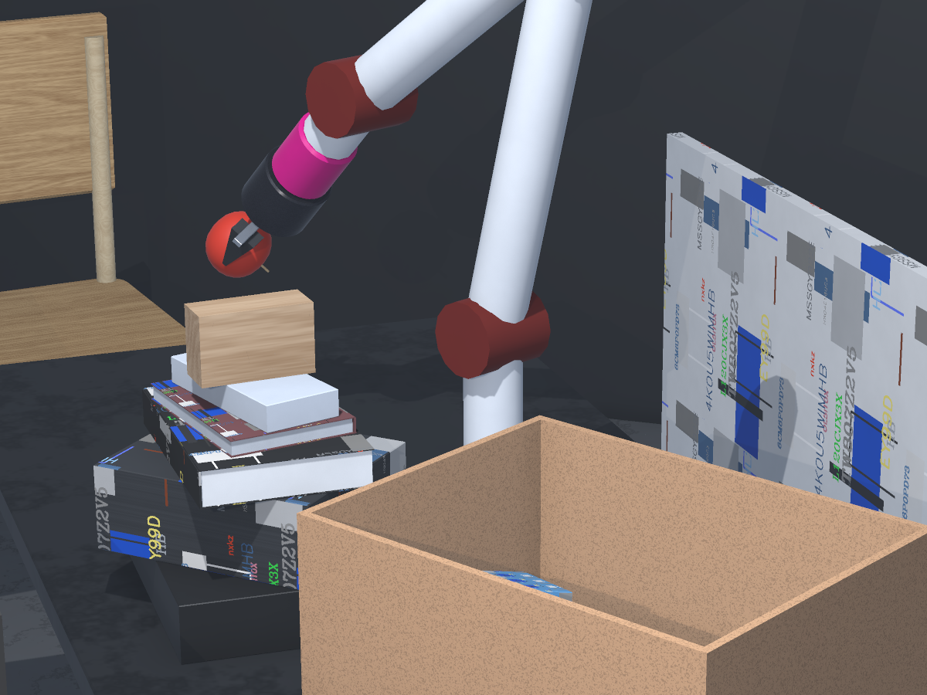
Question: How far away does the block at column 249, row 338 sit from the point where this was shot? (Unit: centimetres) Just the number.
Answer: 219

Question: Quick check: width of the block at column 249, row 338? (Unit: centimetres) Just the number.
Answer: 7

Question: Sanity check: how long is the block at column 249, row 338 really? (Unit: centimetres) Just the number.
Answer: 11

